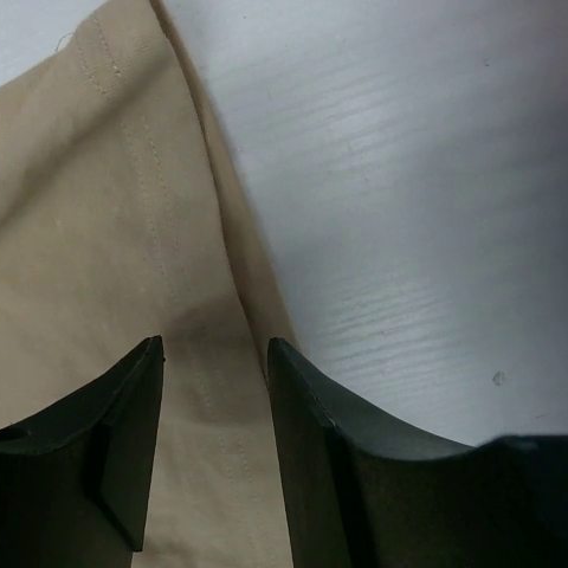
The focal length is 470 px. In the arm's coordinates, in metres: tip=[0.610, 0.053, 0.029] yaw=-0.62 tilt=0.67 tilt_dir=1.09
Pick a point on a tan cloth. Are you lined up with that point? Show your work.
Tan cloth: pixel (42, 233)
Where the gripper would land if lowered straight down: (217, 338)
Error right in the picture ≈ -0.058 m
Error up in the picture ≈ 0.035 m
Picture right, in the arm's axes = (cos(yaw), sin(yaw)) = (cos(-0.62), sin(-0.62)) = (0.814, -0.581)
Picture up, in the arm's axes = (-sin(yaw), cos(yaw)) = (0.581, 0.814)
Move = error right × picture right + error up × picture up = -0.058 × (0.814, -0.581) + 0.035 × (0.581, 0.814) = (-0.027, 0.062) m
New position = tip + move = (0.610, 0.053) + (-0.027, 0.062) = (0.583, 0.115) m
Length of the move = √((-0.027)² + 0.062²) = 0.068 m
Lined up (within 0.02 m)? 0.068 ≥ 0.02, so no
